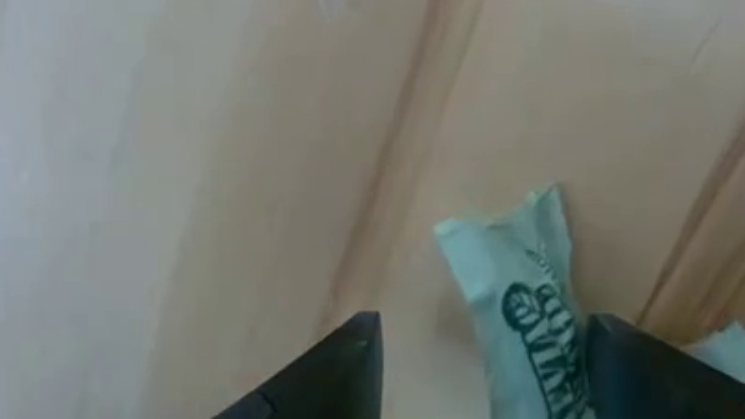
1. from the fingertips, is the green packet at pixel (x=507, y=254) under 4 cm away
yes
